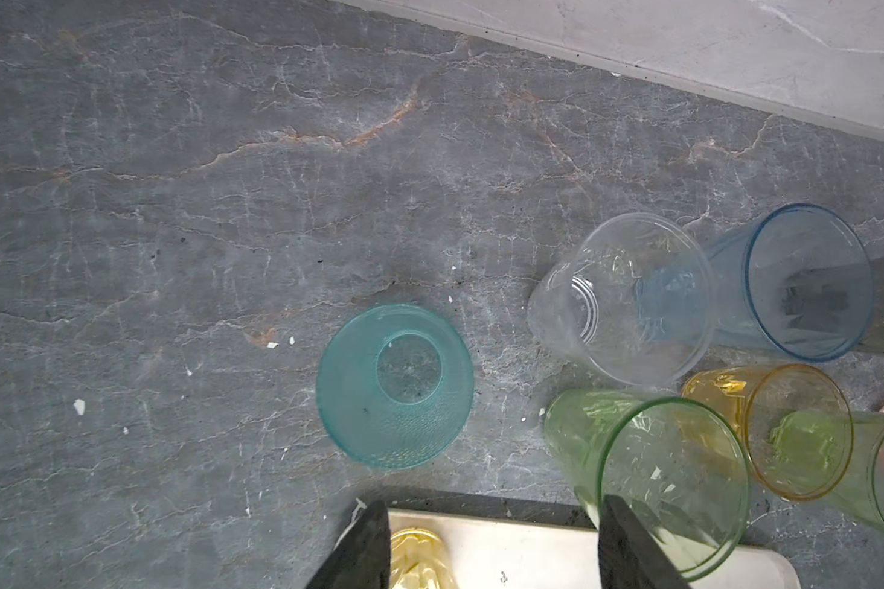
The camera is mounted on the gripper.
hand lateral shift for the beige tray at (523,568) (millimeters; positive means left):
-21
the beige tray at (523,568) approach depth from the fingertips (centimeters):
13.1
